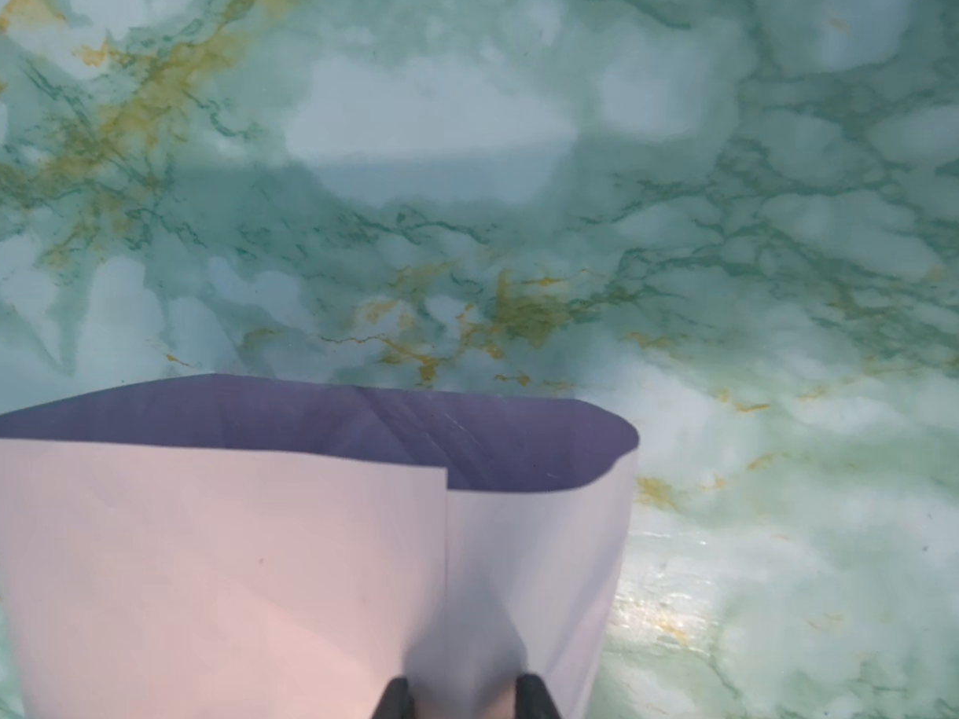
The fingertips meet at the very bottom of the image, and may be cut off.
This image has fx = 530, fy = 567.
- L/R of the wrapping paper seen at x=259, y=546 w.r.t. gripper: left
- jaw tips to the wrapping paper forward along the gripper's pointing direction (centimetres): 1
